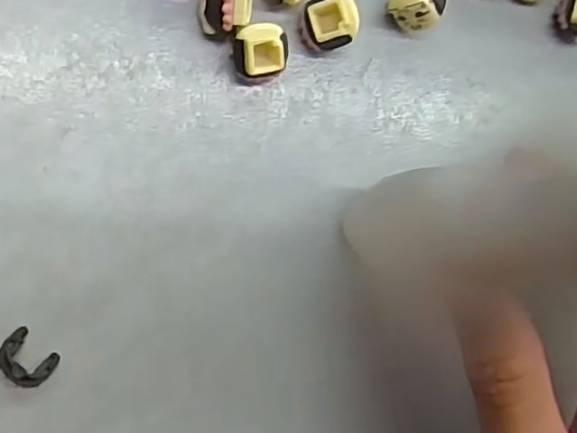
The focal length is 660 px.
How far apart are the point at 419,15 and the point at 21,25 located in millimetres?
117

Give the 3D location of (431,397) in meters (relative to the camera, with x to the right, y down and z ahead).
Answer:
(0.041, 0.052, 0.199)

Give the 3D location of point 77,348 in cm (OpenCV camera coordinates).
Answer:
(-6.1, 3.8, 18.6)

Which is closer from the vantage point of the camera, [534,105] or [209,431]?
[209,431]

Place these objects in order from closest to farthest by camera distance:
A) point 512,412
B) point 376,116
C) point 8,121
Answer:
point 512,412
point 8,121
point 376,116

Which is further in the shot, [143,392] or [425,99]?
[425,99]

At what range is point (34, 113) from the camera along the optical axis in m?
0.18

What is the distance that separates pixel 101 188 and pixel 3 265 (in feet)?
0.12

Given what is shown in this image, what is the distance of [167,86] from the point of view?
19.2 cm

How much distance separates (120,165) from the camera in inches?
7.44

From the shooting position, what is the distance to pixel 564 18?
21.8 cm

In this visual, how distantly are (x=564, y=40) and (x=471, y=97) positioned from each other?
3.9cm

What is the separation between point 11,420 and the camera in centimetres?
18.2

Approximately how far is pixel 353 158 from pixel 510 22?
0.237ft

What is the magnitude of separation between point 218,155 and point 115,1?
0.06m

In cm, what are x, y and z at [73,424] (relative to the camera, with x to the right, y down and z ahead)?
(-6.2, 6.0, 18.7)

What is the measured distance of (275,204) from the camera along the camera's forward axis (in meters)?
0.20

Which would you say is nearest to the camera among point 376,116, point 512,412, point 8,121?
point 512,412

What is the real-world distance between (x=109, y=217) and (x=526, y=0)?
14.9 cm

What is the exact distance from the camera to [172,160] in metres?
0.19

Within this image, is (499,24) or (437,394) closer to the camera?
(437,394)

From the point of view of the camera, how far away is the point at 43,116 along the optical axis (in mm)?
182

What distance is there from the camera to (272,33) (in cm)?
18.5
